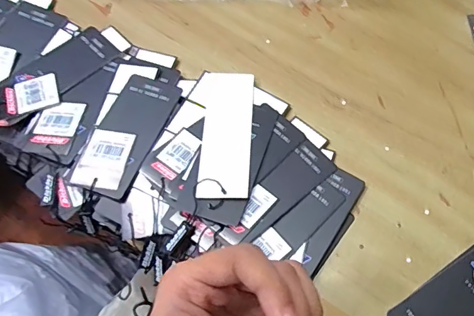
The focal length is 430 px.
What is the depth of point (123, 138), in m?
0.34
